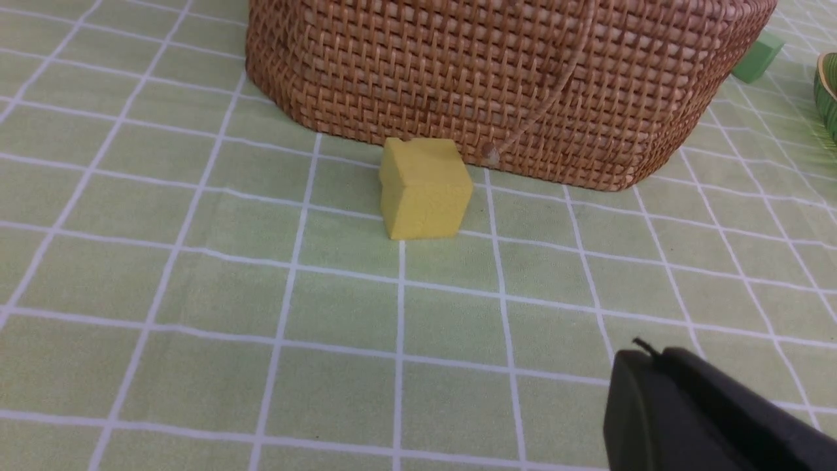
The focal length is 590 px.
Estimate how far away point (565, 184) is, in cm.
35.9
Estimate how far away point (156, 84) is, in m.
0.324
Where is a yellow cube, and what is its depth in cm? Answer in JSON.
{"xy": [426, 178], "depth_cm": 26.7}
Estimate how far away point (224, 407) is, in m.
0.205
